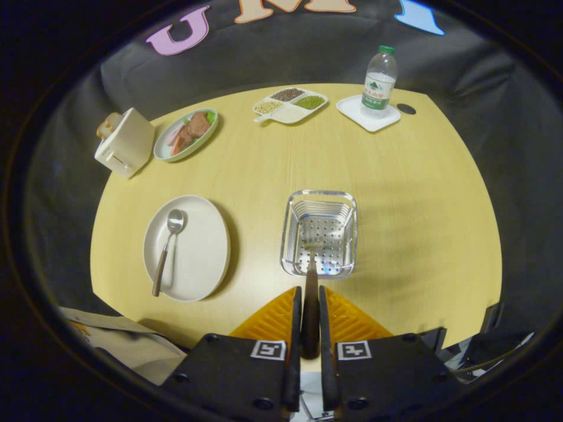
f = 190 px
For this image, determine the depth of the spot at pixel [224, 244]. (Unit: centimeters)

About 30.8 cm

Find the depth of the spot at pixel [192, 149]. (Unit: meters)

About 0.408 m

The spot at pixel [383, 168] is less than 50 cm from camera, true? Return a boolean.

True

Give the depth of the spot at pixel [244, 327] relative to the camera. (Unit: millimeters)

About 85 mm

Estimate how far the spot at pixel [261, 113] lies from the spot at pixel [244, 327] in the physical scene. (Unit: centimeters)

About 47.9 cm

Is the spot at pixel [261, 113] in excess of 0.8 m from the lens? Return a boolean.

False

